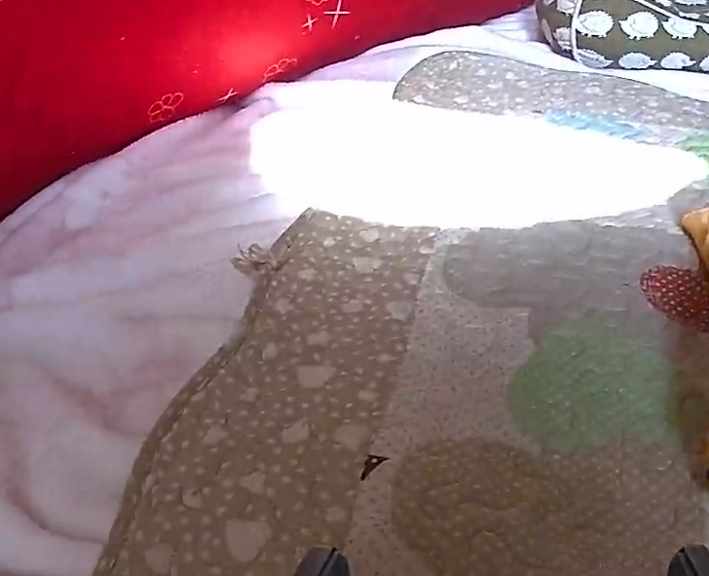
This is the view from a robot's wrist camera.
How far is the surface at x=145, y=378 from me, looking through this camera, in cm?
Estimated at 30.0cm.
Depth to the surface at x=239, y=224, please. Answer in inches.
Roughly 16.3in.
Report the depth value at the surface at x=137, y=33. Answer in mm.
Its depth is about 498mm.
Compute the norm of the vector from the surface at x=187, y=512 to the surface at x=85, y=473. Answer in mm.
61mm
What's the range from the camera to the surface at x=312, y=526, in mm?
216mm.
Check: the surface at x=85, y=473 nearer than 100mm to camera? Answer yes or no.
no
